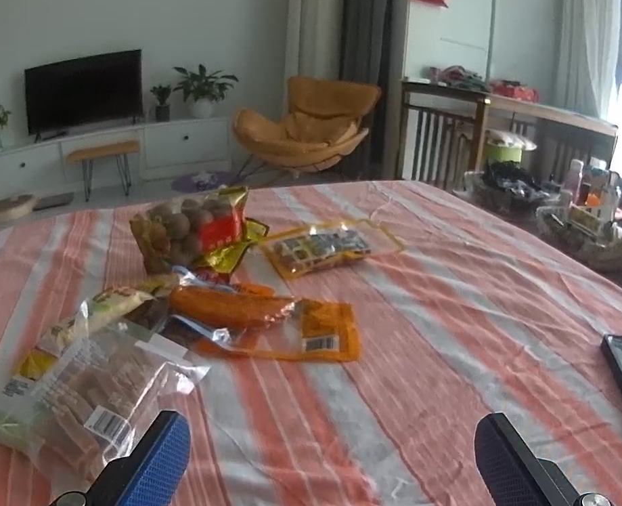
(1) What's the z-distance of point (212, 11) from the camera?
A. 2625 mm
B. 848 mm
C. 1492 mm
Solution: A. 2625 mm
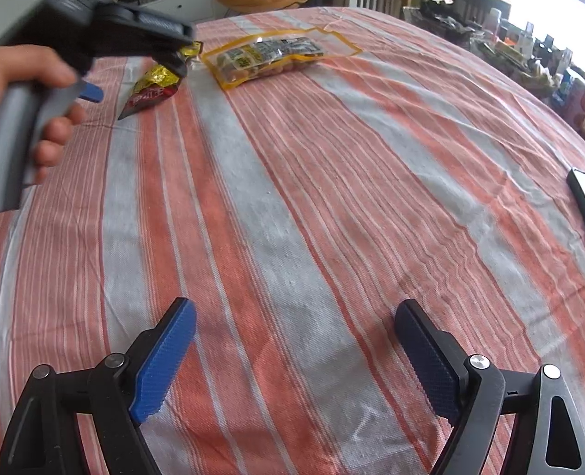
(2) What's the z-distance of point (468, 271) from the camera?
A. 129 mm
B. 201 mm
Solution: A. 129 mm
